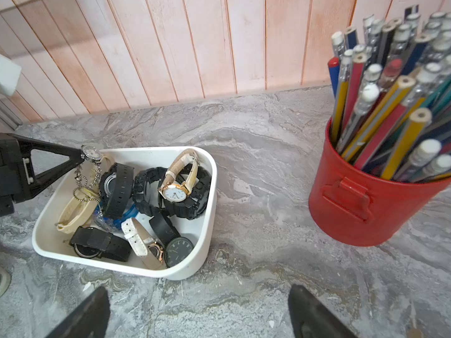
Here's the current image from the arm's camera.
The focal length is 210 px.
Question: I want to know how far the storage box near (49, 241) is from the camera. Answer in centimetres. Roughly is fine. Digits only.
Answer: 29

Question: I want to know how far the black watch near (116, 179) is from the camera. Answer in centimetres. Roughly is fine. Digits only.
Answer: 28

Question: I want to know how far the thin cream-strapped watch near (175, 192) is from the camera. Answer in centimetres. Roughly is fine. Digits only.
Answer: 26

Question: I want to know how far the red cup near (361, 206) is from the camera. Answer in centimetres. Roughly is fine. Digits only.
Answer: 18

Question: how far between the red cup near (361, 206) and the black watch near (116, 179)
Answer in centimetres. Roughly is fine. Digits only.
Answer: 27

